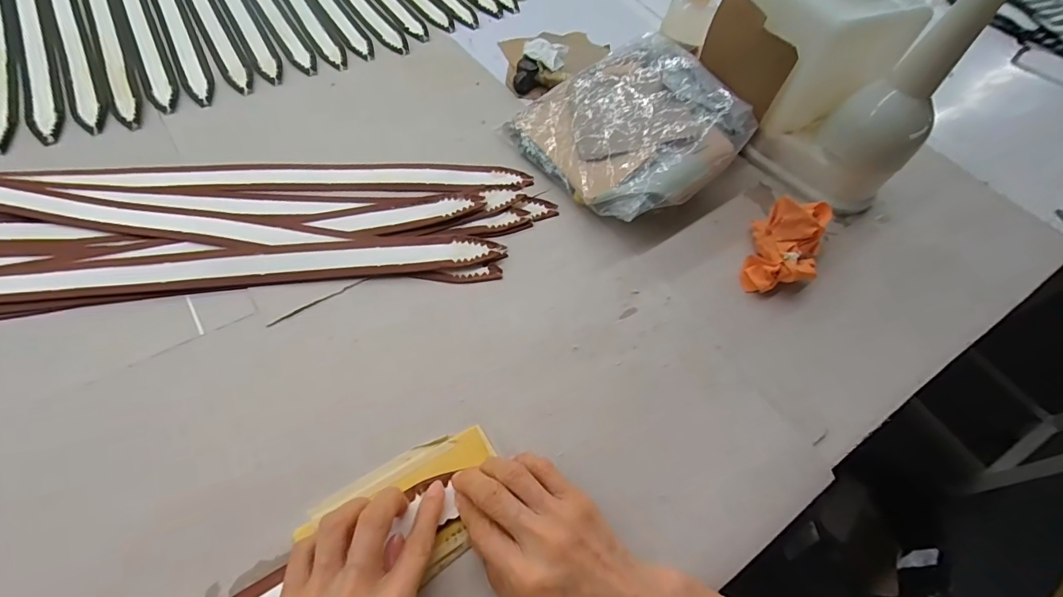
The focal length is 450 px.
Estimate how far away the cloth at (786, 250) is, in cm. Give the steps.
Edges: (786, 195), (763, 293)
Actual size ≈ 9.6 cm
Size in the image = √((786 − 763)² + (293 − 195)²) = 101 px
Depth = focal length × actual size / size in the image = 450 × 9.6 / 101 = 42.8 cm
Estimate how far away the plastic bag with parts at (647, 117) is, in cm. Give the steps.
Edges: (564, 187), (707, 68)
Actual size ≈ 20.5 cm
Size in the image = √((707 − 564)² + (187 − 68)²) = 186 px
Depth = focal length × actual size / size in the image = 450 × 20.5 / 186 = 49.6 cm
